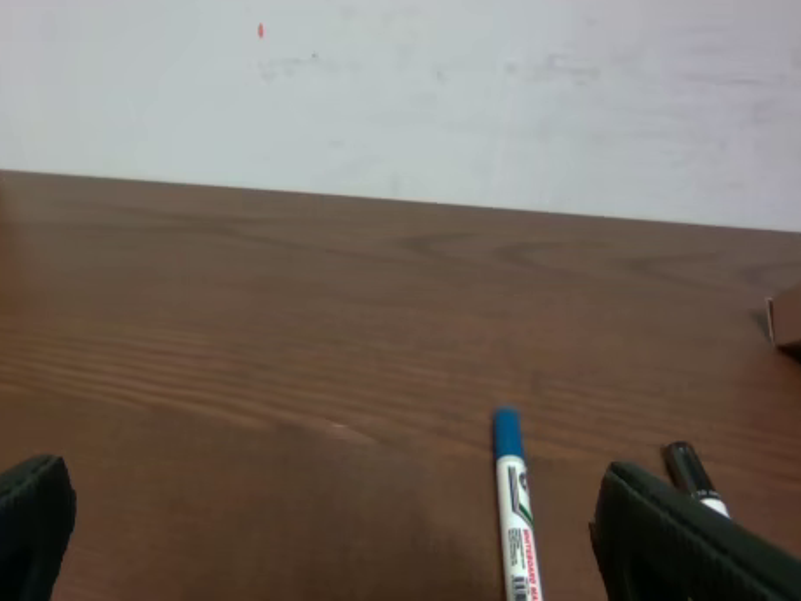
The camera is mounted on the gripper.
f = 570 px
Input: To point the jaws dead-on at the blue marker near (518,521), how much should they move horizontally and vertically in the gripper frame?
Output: right by 8.8 cm, then down by 14.1 cm
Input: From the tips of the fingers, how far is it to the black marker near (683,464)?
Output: about 28.4 cm
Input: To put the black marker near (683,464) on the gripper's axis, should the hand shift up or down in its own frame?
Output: down
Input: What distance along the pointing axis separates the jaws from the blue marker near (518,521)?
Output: about 11.7 cm
